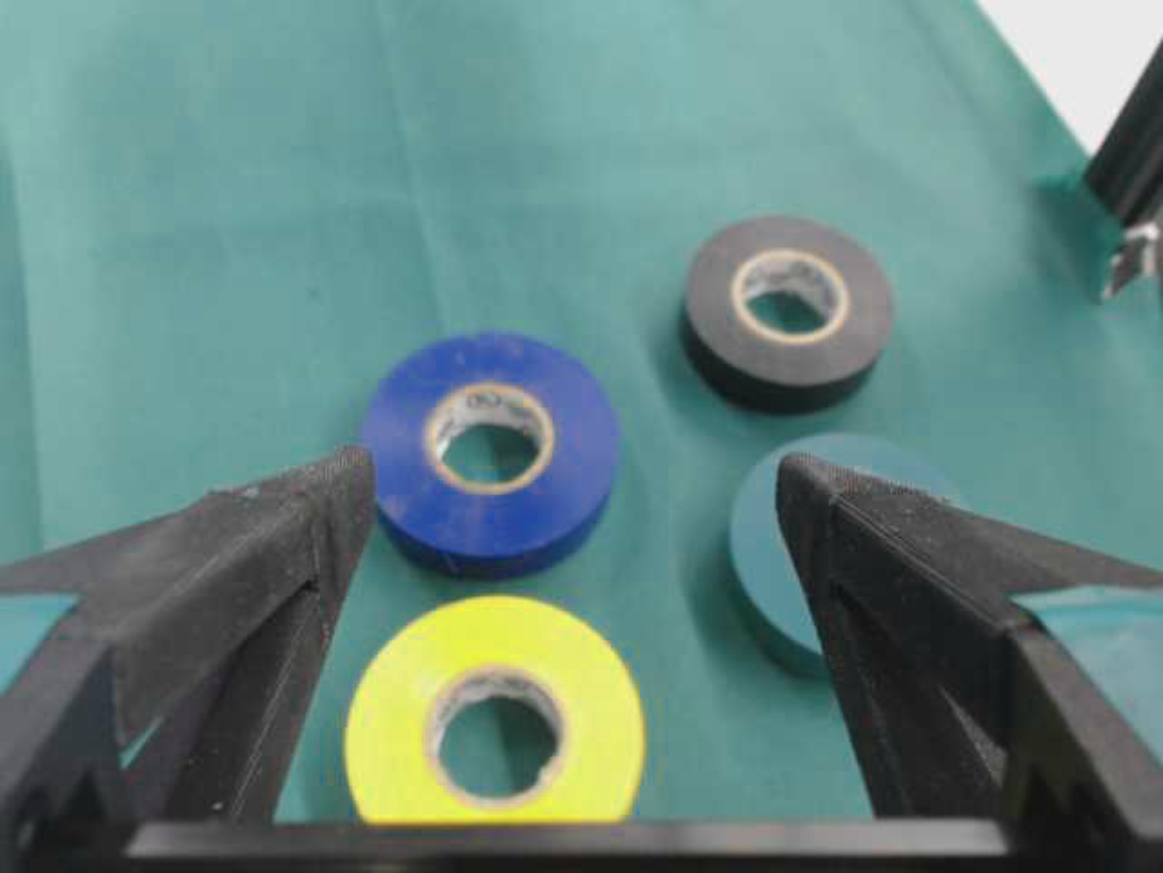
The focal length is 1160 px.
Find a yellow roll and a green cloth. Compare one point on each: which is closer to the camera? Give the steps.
Yellow roll: pixel (475, 650), depth: about 30.4 cm
Green cloth: pixel (264, 199), depth: about 40.1 cm
Compare the depths: 30.4 < 40.1
Closer to the camera: yellow roll
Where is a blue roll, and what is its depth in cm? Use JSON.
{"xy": [458, 526], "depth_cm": 32.2}
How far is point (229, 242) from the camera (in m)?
0.39
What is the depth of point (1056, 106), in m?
0.44
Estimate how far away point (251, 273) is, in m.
0.39
